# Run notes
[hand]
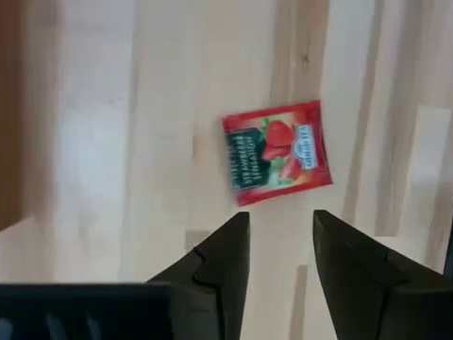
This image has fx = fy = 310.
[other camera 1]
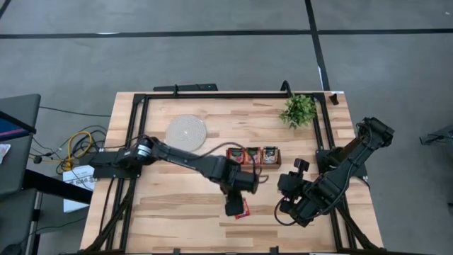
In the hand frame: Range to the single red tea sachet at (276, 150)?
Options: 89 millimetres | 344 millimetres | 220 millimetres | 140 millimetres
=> 220 millimetres
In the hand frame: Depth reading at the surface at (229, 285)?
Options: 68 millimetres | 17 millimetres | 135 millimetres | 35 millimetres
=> 68 millimetres
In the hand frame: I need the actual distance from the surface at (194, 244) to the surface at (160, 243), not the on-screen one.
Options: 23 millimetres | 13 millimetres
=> 23 millimetres
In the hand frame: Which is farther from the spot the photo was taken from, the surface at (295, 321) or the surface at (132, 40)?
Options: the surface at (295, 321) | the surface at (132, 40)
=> the surface at (295, 321)
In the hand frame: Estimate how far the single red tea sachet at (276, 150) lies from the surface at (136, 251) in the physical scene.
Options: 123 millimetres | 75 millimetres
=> 123 millimetres
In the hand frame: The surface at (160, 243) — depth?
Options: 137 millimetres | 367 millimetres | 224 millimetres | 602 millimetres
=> 224 millimetres
